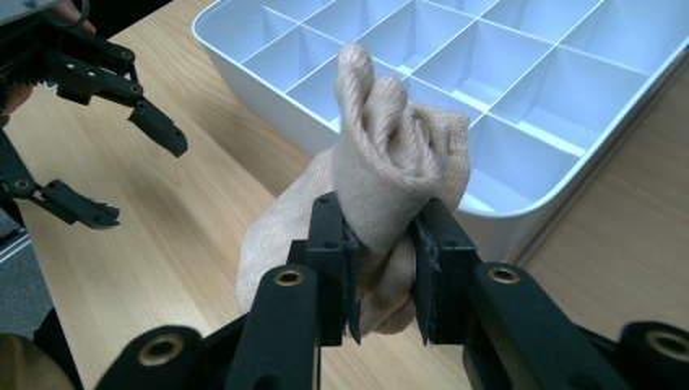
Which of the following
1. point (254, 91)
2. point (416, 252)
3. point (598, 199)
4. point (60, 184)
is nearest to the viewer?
point (416, 252)

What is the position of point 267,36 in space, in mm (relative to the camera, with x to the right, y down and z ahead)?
(-76, -157, 348)

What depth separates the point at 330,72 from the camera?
280 mm

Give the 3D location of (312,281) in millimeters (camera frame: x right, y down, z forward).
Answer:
(-6, 16, 65)

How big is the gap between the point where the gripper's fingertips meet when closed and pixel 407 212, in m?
0.04

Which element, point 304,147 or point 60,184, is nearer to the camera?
point 60,184

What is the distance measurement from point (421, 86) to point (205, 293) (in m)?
0.21

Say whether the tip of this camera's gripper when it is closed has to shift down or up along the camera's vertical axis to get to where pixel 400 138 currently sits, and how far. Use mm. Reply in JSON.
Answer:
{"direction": "up", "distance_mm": 19}

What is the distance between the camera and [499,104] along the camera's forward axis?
225 millimetres

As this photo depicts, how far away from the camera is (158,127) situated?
0.756 feet

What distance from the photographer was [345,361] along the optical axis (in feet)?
0.68

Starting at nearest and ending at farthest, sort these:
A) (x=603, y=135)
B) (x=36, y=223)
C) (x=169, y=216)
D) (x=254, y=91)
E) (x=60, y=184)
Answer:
(x=603, y=135), (x=60, y=184), (x=254, y=91), (x=169, y=216), (x=36, y=223)

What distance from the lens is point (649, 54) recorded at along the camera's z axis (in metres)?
0.26

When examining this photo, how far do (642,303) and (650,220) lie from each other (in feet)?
0.18

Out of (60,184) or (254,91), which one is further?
(254,91)

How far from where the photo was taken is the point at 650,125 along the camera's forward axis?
252 mm

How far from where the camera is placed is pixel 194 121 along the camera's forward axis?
1.157ft

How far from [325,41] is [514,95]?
0.15 metres

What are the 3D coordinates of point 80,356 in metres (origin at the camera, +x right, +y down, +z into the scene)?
(-0.179, 0.110, 0.239)

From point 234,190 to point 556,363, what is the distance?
27.5cm

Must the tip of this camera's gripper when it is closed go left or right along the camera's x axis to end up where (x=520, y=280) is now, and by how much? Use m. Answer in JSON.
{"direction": "right", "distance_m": 0.024}

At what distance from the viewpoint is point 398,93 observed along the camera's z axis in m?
0.08

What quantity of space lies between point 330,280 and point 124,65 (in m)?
0.23

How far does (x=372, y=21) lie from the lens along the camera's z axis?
357 millimetres

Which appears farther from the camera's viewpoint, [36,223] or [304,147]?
[36,223]

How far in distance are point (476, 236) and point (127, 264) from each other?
25.7cm

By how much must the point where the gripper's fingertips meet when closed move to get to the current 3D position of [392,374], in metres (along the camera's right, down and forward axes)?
(0.018, 0.095, 0.086)
